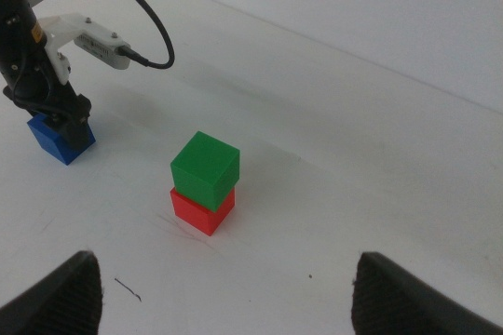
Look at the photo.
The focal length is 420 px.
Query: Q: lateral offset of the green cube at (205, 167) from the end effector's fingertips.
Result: Left by 8 millimeters
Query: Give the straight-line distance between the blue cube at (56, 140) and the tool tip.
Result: 439 millimeters
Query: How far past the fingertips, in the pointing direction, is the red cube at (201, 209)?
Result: 301 millimeters
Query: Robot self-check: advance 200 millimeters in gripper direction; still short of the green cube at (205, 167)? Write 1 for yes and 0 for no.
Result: 1
